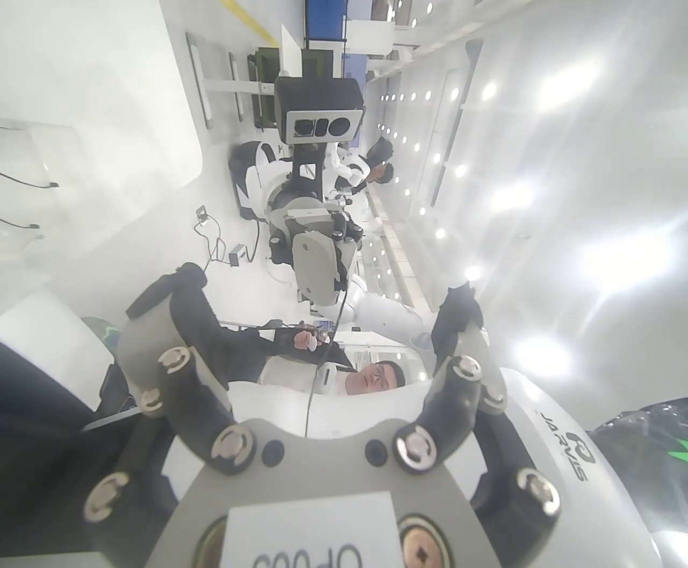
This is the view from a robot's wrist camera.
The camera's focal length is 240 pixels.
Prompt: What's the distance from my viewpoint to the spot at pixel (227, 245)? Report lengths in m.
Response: 2.101 m

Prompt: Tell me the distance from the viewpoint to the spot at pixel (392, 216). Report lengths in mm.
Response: 6736 mm

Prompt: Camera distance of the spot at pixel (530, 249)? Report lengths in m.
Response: 3.728 m

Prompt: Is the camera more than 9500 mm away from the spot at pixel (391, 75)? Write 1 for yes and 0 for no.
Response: 0

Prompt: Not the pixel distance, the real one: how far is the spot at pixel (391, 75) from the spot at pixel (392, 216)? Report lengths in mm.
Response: 3463 mm

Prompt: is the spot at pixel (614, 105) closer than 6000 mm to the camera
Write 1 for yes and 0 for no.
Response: 1

